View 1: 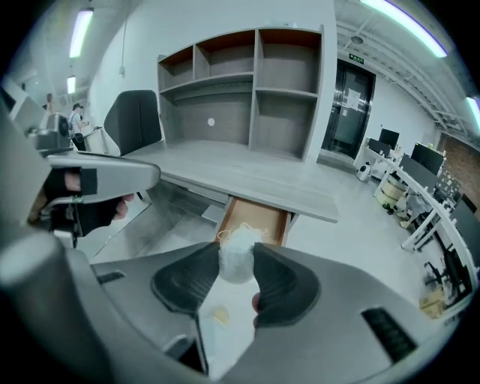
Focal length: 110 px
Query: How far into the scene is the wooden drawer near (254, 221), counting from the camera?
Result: The wooden drawer near (254, 221) sits about 0.367 m away.
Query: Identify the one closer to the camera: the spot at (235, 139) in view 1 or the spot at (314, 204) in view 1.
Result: The nearer one is the spot at (314, 204) in view 1.
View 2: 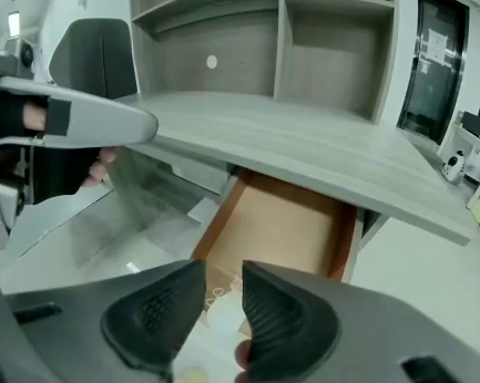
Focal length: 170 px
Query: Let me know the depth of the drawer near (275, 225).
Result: 0.267 m from the camera.
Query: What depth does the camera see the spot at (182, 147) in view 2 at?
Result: I'd say 0.199 m.
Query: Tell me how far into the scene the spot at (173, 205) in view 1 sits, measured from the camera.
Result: I'd estimate 0.905 m.
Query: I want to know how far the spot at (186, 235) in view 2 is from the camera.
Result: Maybe 0.900 m.
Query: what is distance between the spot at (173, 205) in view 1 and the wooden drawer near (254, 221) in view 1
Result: Close to 0.825 m.
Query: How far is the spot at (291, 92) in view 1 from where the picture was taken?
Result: Around 0.328 m.
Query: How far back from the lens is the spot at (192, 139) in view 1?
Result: I'd estimate 0.722 m.
